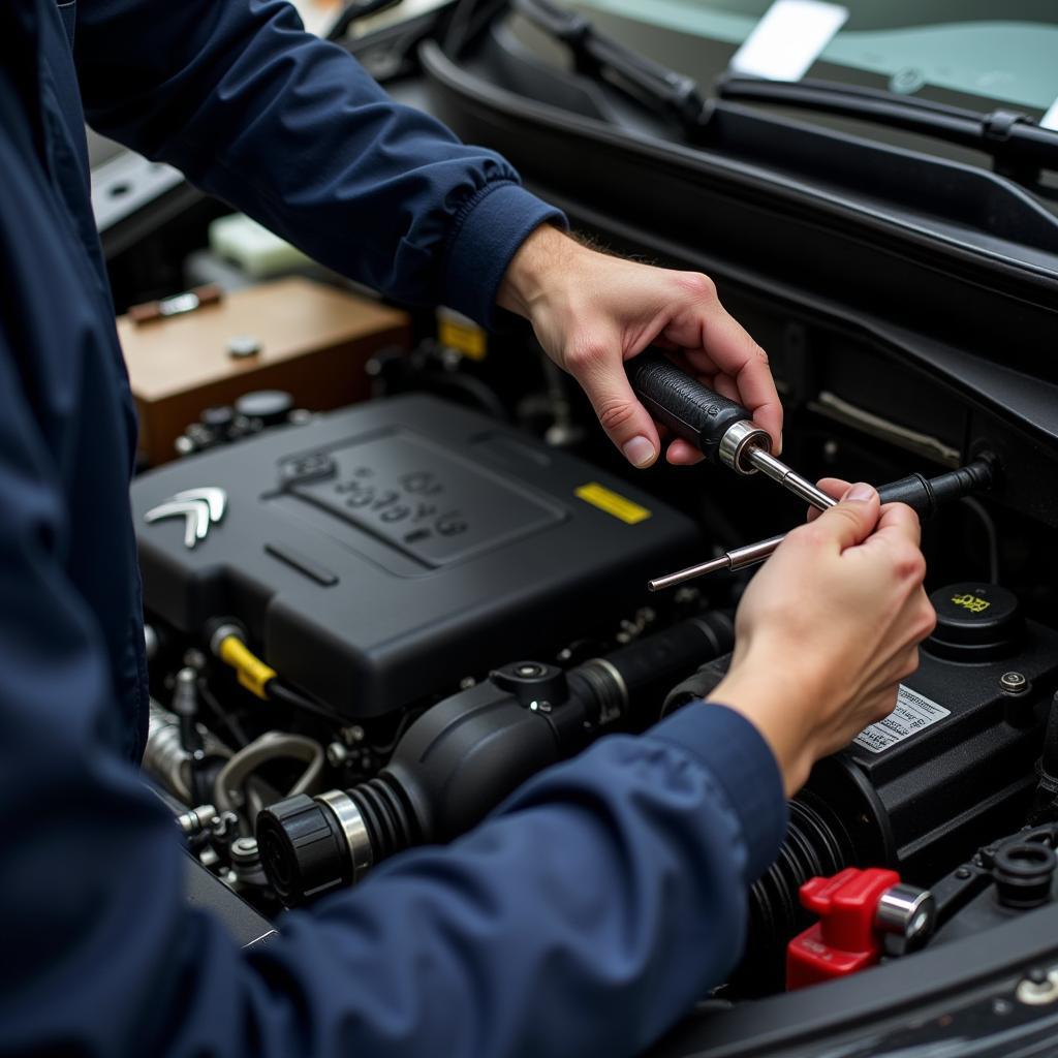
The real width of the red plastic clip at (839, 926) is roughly 0.05 metres.
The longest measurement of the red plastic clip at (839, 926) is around 0.08 metres.
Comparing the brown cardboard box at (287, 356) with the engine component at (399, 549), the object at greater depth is the brown cardboard box.
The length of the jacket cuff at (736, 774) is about 0.09 metres.
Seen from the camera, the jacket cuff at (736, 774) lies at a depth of 1.09 metres.
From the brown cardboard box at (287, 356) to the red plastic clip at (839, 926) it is 1.05 metres.
